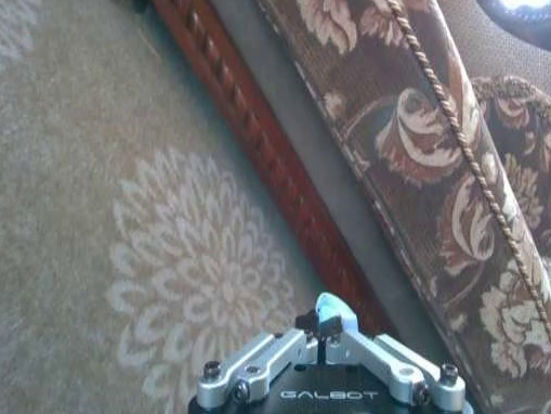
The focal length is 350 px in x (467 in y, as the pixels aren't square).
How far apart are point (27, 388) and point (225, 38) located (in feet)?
1.572

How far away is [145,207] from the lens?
56.3 cm

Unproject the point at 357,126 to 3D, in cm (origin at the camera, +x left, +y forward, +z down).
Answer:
(-13.3, 56.1, -9.8)

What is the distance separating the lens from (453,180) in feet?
1.874

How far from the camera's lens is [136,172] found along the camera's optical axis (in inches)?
22.62

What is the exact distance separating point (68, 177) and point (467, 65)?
1.335 m

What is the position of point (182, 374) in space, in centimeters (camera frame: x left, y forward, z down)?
(13.0, 50.4, 17.6)

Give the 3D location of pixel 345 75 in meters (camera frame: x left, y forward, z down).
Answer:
(-0.109, 0.535, -0.152)

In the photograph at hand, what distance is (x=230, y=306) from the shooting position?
63.1 centimetres

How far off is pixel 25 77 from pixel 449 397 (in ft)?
1.828

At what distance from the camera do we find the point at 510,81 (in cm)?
111.5

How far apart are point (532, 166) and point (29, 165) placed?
137.4 centimetres

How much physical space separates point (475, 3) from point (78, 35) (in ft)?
4.446

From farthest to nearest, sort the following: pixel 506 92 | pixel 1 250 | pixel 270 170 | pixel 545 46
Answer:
pixel 545 46 → pixel 506 92 → pixel 270 170 → pixel 1 250

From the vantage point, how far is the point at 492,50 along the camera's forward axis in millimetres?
1311

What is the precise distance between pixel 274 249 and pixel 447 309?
1.238 feet

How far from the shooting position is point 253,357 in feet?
0.489

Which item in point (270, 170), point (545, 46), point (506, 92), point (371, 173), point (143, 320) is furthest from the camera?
point (545, 46)

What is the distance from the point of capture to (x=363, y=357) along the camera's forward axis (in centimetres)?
15.3

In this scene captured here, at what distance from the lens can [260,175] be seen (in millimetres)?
710

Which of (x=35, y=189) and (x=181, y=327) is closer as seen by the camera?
(x=35, y=189)

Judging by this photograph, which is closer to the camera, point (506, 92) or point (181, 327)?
point (181, 327)

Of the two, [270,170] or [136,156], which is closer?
[136,156]
